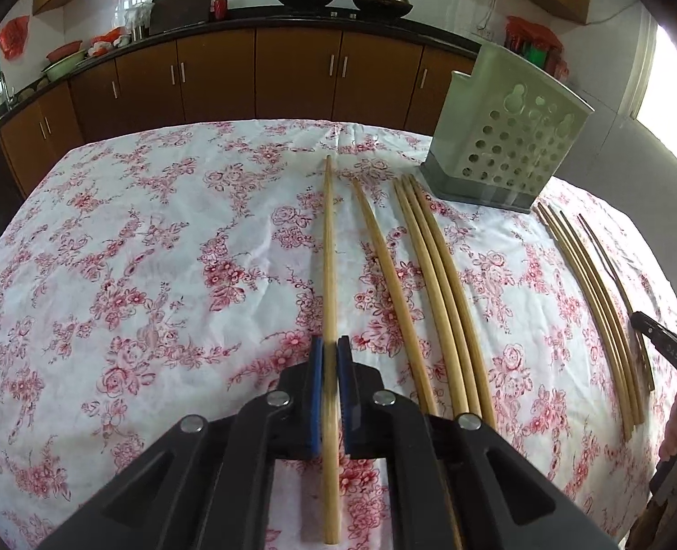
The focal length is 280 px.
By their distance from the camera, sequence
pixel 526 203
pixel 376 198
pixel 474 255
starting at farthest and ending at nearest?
1. pixel 526 203
2. pixel 376 198
3. pixel 474 255

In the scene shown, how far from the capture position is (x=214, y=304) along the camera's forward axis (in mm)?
135

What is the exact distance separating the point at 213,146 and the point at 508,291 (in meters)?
0.291

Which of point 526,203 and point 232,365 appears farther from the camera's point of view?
point 526,203

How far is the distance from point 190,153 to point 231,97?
3.817ft

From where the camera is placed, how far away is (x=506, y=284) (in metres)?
0.174

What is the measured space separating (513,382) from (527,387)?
0.013 m

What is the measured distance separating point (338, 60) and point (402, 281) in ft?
4.143

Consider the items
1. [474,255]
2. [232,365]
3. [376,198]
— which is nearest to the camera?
[232,365]

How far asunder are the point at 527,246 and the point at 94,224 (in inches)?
14.64

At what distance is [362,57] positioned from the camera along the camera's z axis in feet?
3.159

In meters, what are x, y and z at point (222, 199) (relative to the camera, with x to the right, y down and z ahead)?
(-0.085, -0.056, 0.187)

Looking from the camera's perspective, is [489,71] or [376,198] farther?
[376,198]

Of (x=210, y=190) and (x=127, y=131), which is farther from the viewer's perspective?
(x=127, y=131)

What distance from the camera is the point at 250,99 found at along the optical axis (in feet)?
3.562

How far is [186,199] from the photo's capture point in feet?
0.599

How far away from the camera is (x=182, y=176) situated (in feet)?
0.659

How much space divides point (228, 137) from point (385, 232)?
196mm

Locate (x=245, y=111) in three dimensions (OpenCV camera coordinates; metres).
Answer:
(-0.449, -0.806, 1.131)

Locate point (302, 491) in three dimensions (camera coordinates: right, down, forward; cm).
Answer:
(-1.4, 9.0, 8.8)

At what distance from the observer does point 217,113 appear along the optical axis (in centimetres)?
111.2

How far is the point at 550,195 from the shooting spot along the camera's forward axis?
0.969ft

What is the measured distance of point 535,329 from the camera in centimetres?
15.4
